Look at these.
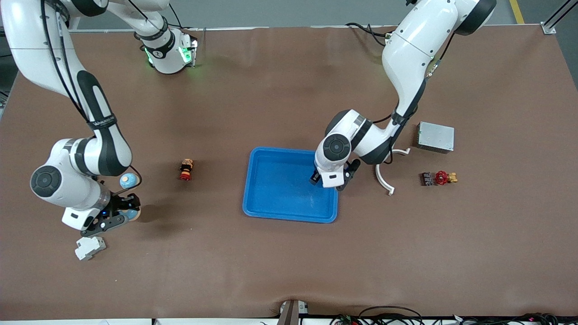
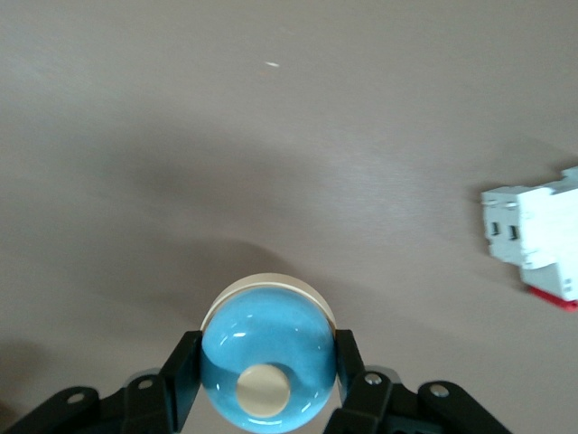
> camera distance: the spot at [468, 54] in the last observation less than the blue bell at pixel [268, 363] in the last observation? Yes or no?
No.
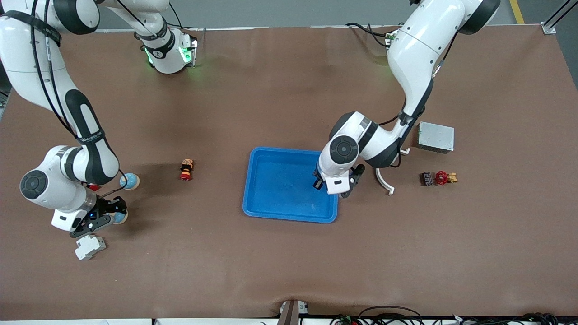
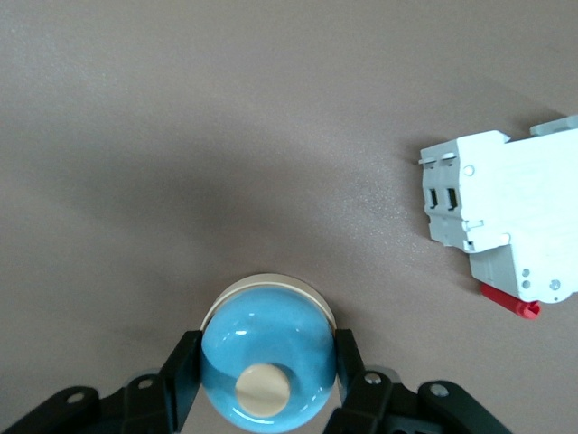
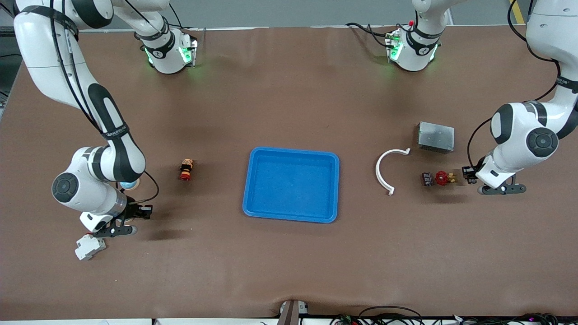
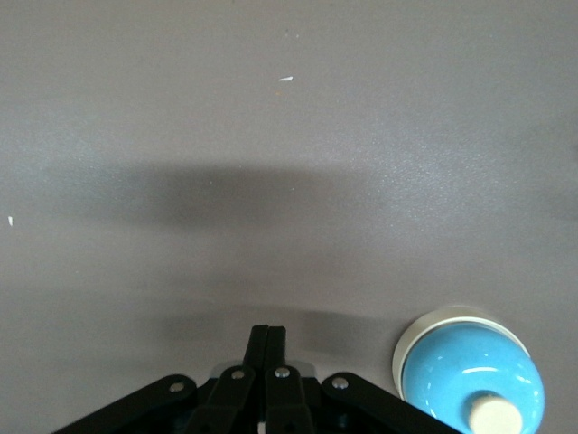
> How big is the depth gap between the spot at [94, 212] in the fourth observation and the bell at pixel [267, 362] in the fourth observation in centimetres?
2.9 centimetres.
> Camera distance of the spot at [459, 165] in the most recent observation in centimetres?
16.8 centimetres.
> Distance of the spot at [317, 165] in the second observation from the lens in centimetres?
21.3 centimetres.
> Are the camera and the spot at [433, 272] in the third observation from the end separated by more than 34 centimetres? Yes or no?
No.
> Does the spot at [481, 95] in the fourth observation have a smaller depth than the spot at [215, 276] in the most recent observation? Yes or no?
Yes.
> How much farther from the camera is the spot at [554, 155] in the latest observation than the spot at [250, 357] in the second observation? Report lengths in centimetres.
3.4 centimetres.
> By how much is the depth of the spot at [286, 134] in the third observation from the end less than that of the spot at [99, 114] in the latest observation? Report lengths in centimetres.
2.4 centimetres.
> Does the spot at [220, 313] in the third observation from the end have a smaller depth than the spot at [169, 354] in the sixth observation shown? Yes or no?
Yes.
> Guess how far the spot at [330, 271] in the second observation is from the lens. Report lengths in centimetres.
22.0 centimetres.
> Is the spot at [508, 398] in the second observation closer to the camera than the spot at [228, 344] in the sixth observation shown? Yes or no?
No.
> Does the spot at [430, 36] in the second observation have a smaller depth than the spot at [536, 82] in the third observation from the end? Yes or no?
No.
